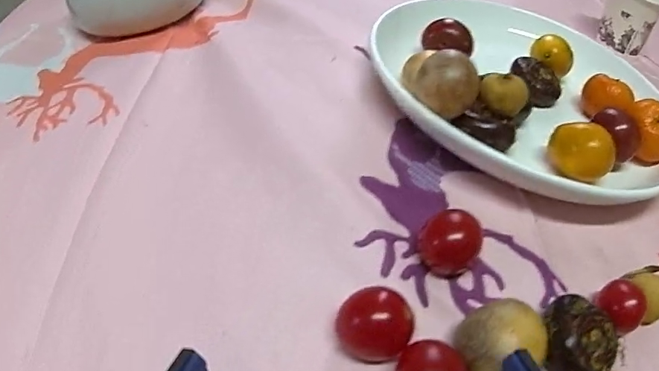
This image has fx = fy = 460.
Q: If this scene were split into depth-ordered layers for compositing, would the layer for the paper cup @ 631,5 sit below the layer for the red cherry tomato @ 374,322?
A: Yes.
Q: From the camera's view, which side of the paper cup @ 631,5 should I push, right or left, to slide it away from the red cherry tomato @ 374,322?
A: Left.
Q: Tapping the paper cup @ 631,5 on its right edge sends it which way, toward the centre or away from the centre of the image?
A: Toward the centre.
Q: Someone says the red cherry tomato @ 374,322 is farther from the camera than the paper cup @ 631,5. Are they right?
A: No.
